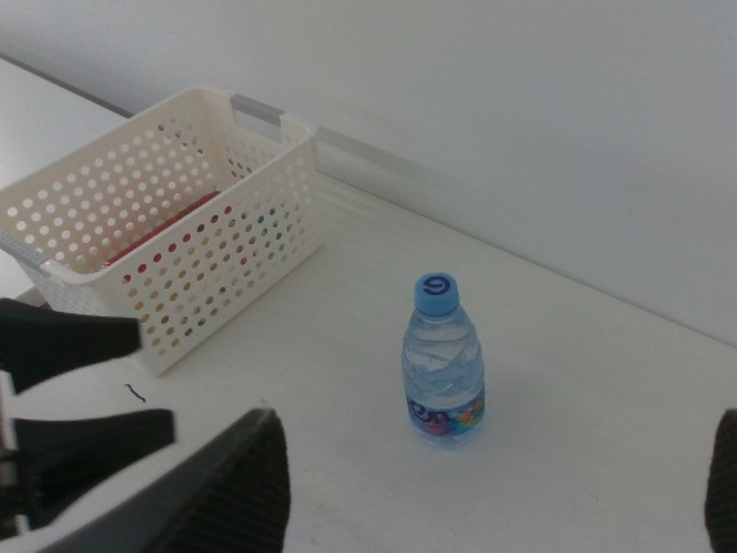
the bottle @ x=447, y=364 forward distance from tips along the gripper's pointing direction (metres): 0.35
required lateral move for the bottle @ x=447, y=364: left
